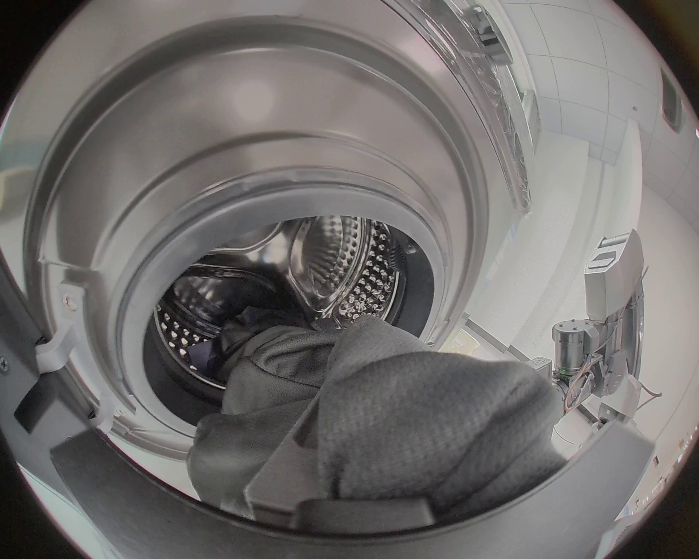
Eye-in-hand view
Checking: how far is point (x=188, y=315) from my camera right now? 328 mm
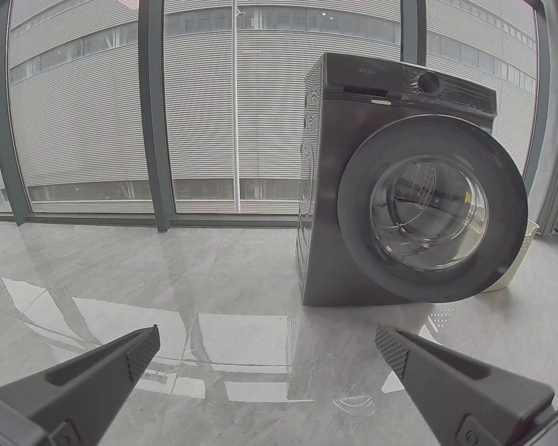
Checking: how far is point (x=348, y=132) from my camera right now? 569 mm
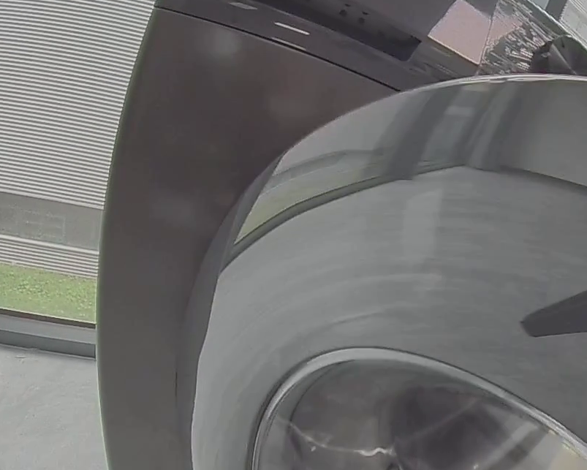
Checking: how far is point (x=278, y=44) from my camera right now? 244 mm
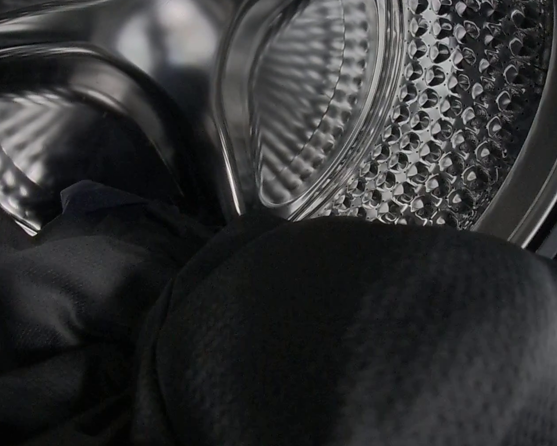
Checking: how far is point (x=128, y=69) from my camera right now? 134 mm
